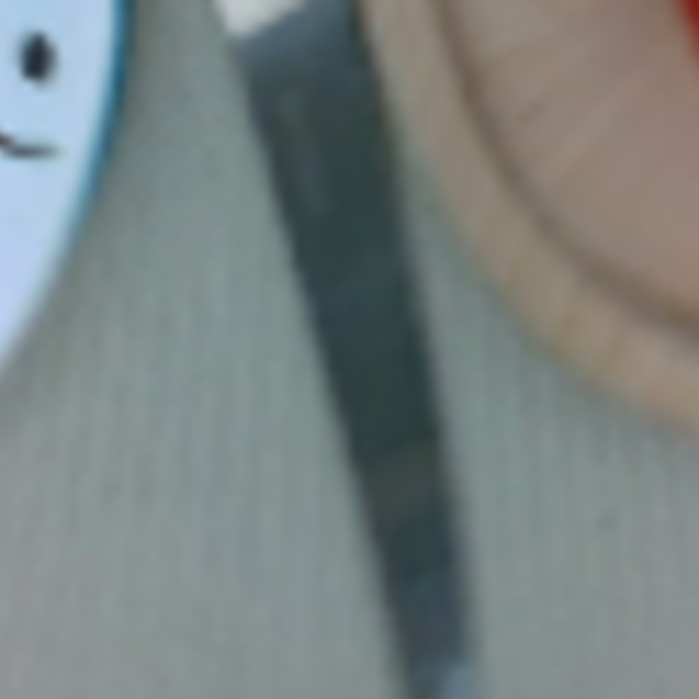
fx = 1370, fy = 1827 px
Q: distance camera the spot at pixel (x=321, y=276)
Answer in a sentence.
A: The spot at pixel (x=321, y=276) sits about 18.6 cm away.
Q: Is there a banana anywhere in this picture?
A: No, there isn't.
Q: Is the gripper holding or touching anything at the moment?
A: No gripper can be clearly made out here, so I can't see it holding or touching anything.
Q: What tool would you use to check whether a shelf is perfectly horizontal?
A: A spirit level.
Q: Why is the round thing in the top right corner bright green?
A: It isn't green; it's mostly tan.
